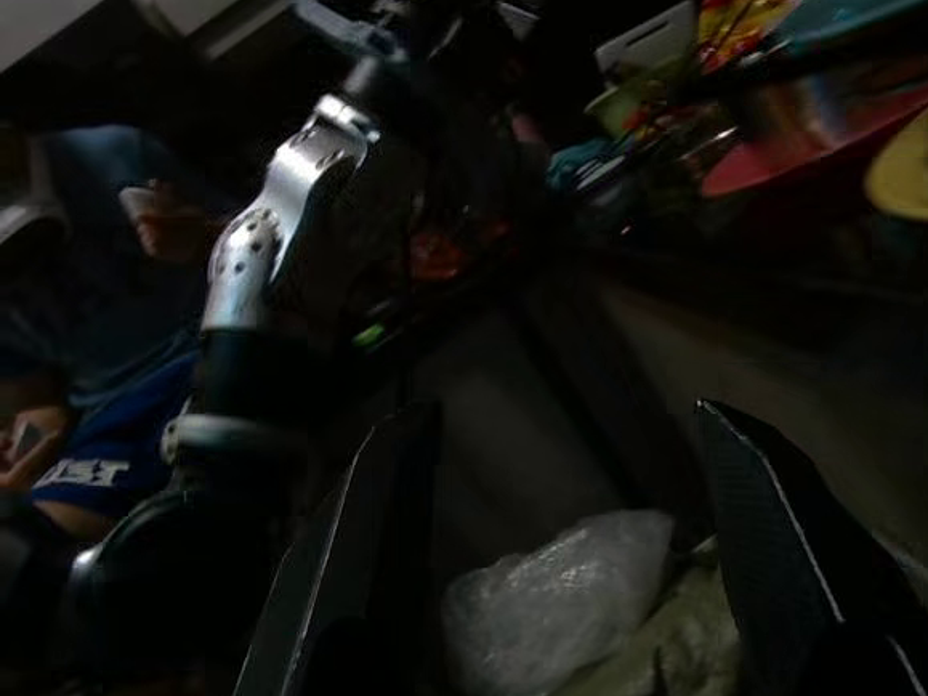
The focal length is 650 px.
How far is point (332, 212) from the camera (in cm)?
28.6
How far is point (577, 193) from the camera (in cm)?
90.7
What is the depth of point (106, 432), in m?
0.947
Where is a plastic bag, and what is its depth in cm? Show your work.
Location: (529, 618)
Edges: (451, 661), (663, 565)
Size in pixels = sqrt((663 - 451)^2 + (661 - 565)^2) = 233 px
True size ≈ 31.9 cm
Distance from the camera = focal length * true size / size in pixels = 650 * 31.9 / 233 = 89.0 cm
